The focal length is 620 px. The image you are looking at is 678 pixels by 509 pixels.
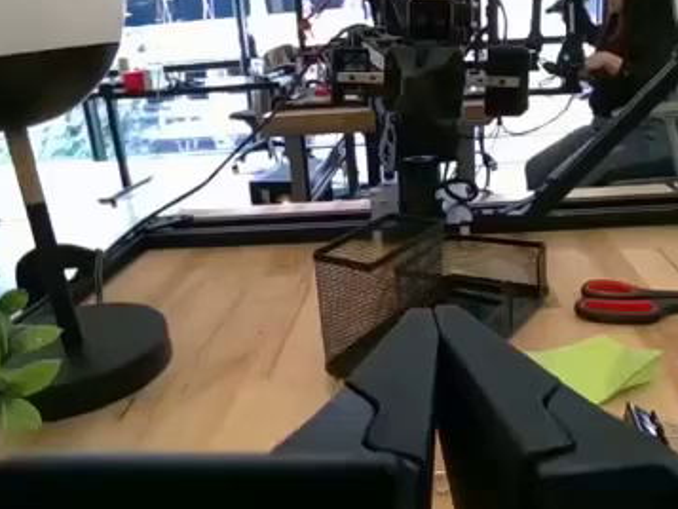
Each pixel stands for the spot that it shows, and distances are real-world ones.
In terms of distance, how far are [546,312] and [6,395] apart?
0.421 metres

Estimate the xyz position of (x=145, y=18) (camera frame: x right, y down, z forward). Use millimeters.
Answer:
(-1278, -1572, 4100)

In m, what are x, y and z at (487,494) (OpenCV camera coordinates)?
(0.018, 0.029, 0.074)

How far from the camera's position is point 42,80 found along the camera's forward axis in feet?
1.347

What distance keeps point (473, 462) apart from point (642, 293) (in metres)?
0.533

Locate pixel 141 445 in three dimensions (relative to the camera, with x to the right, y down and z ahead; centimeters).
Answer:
(-13.2, 12.8, 42.9)

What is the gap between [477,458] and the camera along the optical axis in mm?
77

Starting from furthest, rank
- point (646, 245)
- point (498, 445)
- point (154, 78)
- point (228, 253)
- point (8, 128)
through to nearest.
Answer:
1. point (154, 78)
2. point (228, 253)
3. point (646, 245)
4. point (8, 128)
5. point (498, 445)

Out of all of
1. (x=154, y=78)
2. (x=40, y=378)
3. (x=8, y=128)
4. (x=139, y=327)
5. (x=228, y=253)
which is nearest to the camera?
(x=40, y=378)

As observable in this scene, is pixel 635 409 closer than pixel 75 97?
Yes

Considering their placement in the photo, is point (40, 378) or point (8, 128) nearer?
point (40, 378)

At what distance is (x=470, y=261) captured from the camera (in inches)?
25.69

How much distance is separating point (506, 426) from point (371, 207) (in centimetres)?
77.7

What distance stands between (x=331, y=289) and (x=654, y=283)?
0.332 metres

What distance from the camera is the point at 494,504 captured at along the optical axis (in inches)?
2.77

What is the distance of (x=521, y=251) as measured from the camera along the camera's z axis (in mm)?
636

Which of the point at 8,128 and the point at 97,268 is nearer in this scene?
the point at 8,128

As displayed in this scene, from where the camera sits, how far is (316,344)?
1.755 feet

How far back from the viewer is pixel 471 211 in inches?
30.70

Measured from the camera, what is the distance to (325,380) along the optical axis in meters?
0.477

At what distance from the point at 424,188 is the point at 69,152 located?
4250mm

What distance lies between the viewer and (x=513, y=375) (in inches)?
3.00

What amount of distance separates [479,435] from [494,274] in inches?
21.88
